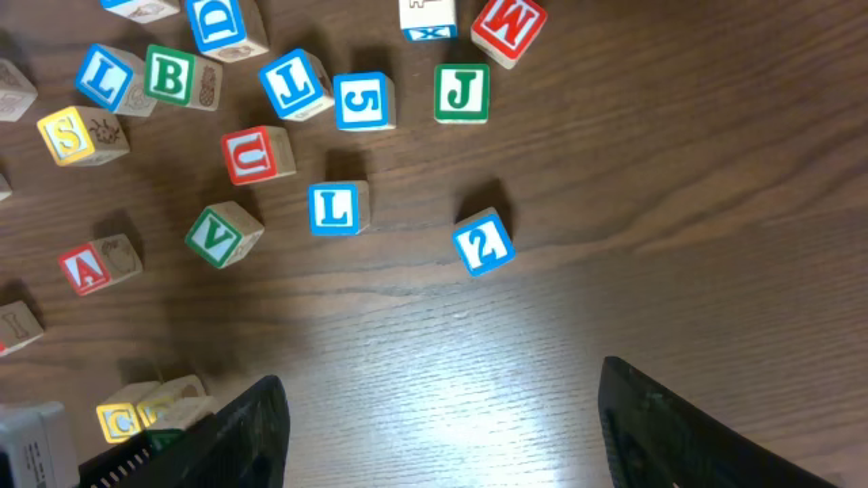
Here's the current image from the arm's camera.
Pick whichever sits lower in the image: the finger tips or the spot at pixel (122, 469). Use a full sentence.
In the image, the spot at pixel (122, 469) appears lower than the finger tips.
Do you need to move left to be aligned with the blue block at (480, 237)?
no
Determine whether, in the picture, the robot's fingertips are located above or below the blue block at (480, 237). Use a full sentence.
In the picture, the robot's fingertips are below the blue block at (480, 237).
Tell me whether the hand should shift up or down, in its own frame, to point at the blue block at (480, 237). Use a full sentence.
To aim directly at the blue block at (480, 237), the end effector must shift, in its own frame, down.
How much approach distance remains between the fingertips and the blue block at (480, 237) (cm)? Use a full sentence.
Depth-wise, along the approach, the blue block at (480, 237) lies in front of the fingers by 16.4 cm.
